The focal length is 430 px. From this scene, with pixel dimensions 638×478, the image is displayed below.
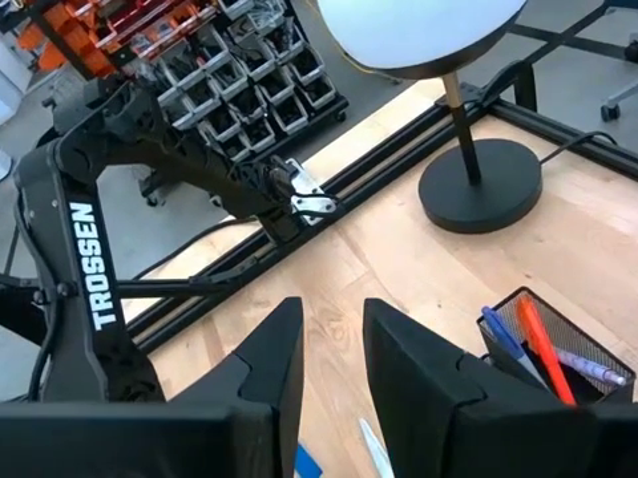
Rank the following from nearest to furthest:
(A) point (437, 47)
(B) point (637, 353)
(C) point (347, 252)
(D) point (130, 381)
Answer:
(D) point (130, 381) → (A) point (437, 47) → (B) point (637, 353) → (C) point (347, 252)

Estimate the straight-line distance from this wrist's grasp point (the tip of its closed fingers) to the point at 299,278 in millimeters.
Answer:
531

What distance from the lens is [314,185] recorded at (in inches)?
28.39

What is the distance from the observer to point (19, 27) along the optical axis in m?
2.02

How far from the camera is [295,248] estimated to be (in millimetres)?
679

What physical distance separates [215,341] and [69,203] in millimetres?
381

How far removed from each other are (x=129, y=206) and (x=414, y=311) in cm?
273.6

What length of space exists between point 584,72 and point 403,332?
86.14 inches

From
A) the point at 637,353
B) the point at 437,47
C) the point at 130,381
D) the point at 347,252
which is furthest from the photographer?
the point at 347,252

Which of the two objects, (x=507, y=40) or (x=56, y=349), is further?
(x=507, y=40)

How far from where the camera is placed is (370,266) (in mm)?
598

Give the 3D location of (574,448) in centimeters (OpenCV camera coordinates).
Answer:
(2.2, 1.8, 3.9)

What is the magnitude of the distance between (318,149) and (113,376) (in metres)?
2.05

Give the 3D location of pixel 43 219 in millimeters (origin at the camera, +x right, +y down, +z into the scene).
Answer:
(-197, -14, 292)

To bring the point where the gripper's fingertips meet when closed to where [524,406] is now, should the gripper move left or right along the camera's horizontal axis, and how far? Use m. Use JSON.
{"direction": "right", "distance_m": 0.024}

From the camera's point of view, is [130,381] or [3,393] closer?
[130,381]

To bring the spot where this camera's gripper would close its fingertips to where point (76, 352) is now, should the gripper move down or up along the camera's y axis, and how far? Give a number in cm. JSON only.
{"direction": "down", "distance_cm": 5.8}

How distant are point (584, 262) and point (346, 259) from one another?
0.936 feet

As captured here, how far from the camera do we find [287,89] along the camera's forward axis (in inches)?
85.37

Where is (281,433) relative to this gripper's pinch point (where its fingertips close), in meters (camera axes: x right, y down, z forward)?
(-0.008, 0.010, -0.047)

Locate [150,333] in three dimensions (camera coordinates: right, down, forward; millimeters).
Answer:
(-273, 154, 675)

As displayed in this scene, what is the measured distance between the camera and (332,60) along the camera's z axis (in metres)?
2.76

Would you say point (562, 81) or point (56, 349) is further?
point (562, 81)

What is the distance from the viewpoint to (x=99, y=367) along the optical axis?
273 mm

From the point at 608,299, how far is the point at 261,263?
0.44 m

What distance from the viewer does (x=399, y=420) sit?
0.264ft

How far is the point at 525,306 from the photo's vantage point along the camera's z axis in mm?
385
